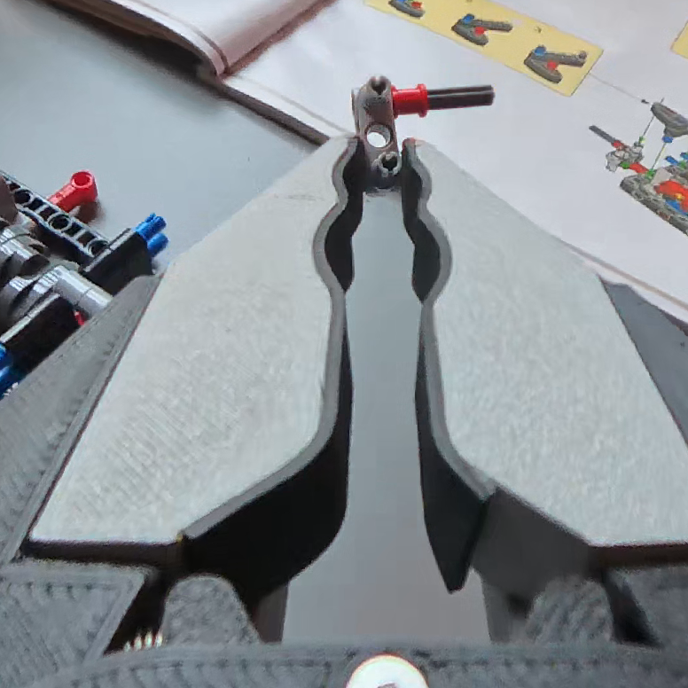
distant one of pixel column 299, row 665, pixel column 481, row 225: Pixel column 481, row 225.
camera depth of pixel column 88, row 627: 2.5 inches.
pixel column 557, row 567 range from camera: 2.7 inches.
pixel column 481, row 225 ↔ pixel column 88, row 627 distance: 2.8 inches.
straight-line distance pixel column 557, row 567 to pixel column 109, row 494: 1.7 inches.
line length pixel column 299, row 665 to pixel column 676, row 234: 8.6 inches.
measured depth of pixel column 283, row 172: 9.7 inches.
